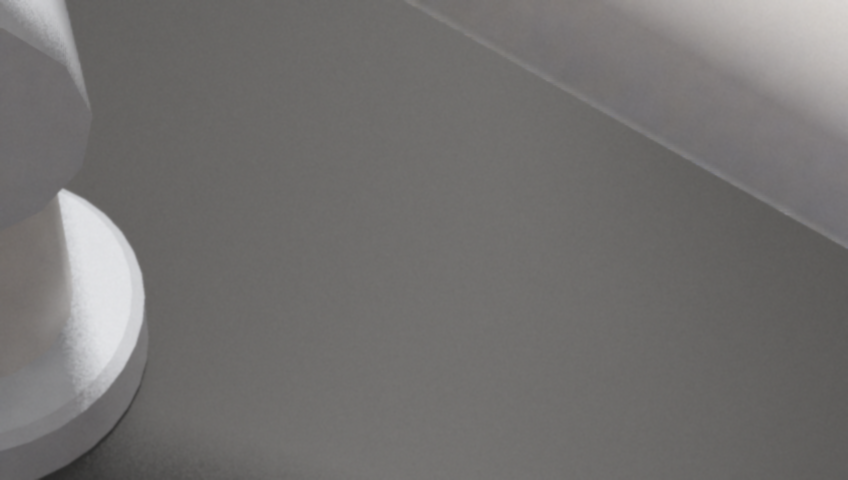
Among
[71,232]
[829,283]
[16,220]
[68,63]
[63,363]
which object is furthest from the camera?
[829,283]

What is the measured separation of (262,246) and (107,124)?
87 mm

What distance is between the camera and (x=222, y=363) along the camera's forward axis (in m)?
0.47

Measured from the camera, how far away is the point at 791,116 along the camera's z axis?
0.587 ft

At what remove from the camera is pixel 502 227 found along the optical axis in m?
0.53

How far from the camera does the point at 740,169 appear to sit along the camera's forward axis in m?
0.19

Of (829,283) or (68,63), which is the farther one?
(829,283)

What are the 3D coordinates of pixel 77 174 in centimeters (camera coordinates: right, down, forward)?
(-13.8, -2.6, 51.6)

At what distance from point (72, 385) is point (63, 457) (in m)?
0.03

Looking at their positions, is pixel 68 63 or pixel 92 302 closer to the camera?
pixel 68 63

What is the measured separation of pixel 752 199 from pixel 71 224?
28.1 cm

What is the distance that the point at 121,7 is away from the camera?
572mm

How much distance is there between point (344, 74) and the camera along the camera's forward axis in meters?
0.56

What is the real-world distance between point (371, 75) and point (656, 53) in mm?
397

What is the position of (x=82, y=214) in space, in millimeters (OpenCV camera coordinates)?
(-122, -9, 463)

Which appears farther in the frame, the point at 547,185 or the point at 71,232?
the point at 547,185

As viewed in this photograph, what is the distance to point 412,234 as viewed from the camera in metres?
0.52

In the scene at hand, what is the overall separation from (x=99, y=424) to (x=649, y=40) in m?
0.31

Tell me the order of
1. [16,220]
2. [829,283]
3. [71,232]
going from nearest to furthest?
1. [16,220]
2. [71,232]
3. [829,283]

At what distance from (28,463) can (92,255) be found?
75mm

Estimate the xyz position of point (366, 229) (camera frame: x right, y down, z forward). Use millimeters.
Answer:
(-23, -4, 518)

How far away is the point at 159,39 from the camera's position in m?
0.56

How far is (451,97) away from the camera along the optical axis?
0.56 meters
